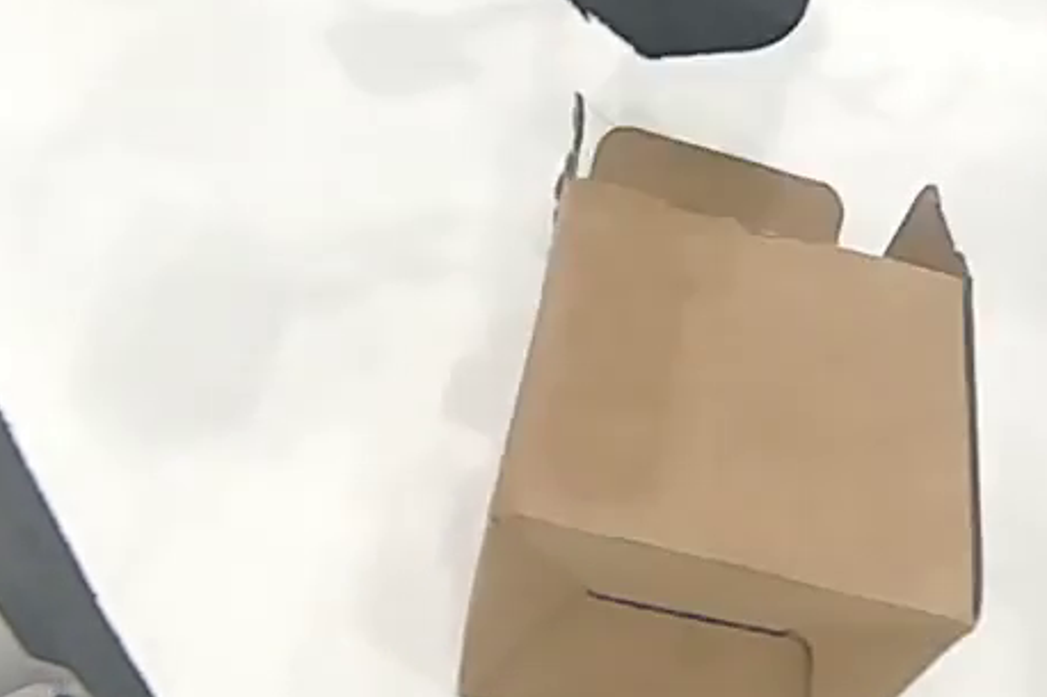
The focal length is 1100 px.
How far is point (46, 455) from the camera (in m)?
0.246
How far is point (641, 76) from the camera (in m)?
0.364
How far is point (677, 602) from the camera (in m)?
0.189
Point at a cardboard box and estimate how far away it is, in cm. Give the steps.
Location: (732, 540)
Endpoints: (517, 406), (976, 502)
Apparent size = √((976 - 517)² + (502 - 406)²) = 469 px
Actual size ≈ 8.1 cm
Depth = focal length × actual size / apparent size = 1100 × 8.1 / 469 = 19.0 cm
